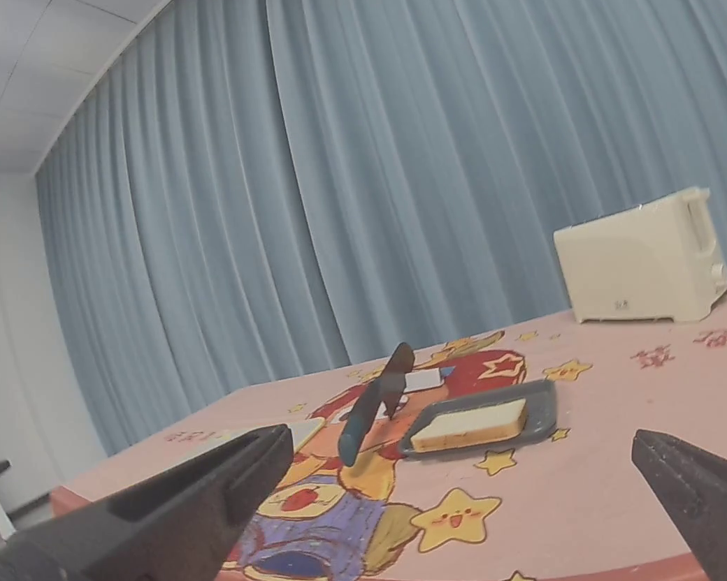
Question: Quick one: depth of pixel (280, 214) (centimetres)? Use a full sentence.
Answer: As far as I can tell, pixel (280, 214) is 145.2cm from the camera.

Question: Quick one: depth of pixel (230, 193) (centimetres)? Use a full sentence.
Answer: As far as I can tell, pixel (230, 193) is 158.1cm from the camera.

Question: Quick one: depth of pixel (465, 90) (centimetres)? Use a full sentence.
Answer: As far as I can tell, pixel (465, 90) is 105.7cm from the camera.

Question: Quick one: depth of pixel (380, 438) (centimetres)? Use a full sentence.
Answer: As far as I can tell, pixel (380, 438) is 41.0cm from the camera.

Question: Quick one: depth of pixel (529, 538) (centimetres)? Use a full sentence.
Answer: As far as I can tell, pixel (529, 538) is 17.8cm from the camera.

